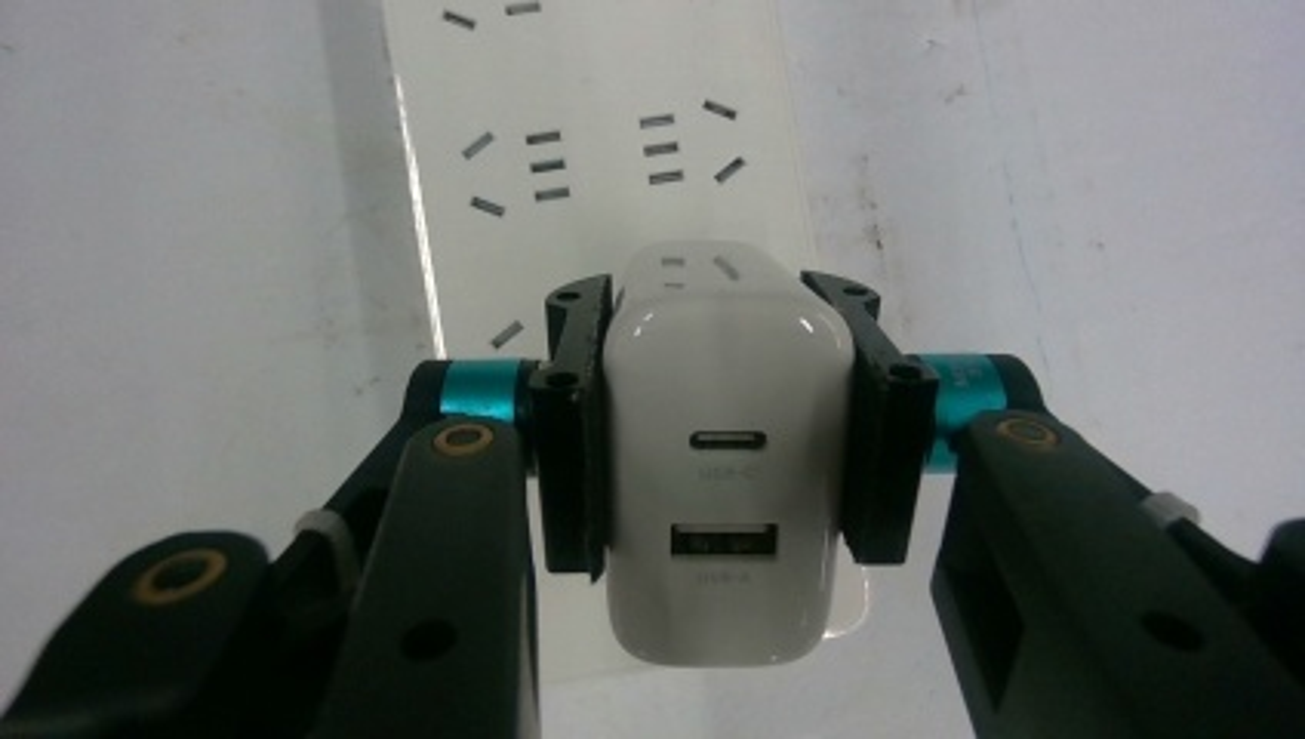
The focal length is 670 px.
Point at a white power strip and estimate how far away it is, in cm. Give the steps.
Pixel: (601, 112)
Opposite edges: (422, 185), (793, 125)
Apparent size = sqrt((793 - 422)^2 + (185 - 125)^2) = 376 px
Actual size ≈ 8.3 cm
Distance from the camera = focal length * actual size / apparent size = 670 * 8.3 / 376 = 14.8 cm
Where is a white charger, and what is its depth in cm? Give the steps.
Pixel: (727, 349)
Opposite edges: (614, 452), (841, 452)
Apparent size = 841 - 614 = 227 px
Actual size ≈ 3.2 cm
Distance from the camera = focal length * actual size / apparent size = 670 * 3.2 / 227 = 9.4 cm
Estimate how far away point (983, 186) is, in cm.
18.1
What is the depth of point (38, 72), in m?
0.173
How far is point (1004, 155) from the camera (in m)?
0.181
